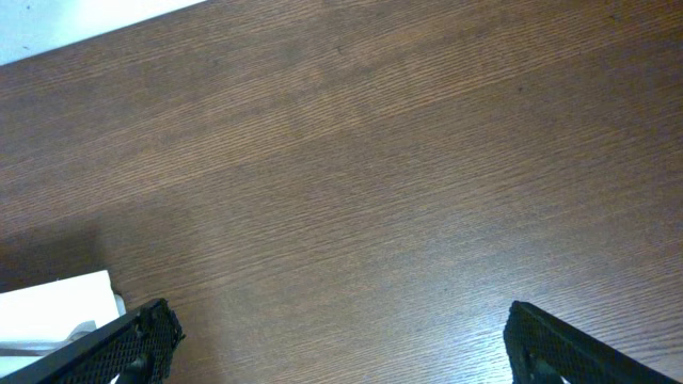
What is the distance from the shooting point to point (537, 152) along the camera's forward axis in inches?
11.71

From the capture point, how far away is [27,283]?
12.47 inches

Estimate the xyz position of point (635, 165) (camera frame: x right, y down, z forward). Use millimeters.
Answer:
(254, -21, 293)

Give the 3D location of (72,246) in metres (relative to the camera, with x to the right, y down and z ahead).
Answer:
(-0.245, 0.052, 0.315)

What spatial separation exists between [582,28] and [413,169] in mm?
191

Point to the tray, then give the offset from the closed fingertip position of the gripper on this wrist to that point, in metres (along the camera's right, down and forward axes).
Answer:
[53, 309], offset (-0.219, 0.057, 0.169)

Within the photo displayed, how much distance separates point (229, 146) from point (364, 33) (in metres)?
0.157

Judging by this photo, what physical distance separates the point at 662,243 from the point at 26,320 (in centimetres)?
51.9

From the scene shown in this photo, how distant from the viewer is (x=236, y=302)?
307mm

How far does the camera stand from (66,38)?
0.315m

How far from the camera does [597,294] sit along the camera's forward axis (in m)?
0.292

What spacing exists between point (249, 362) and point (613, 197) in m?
0.347

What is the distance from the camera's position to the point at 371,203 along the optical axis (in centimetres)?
30.4

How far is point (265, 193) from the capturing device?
1.011 ft

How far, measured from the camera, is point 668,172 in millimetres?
292
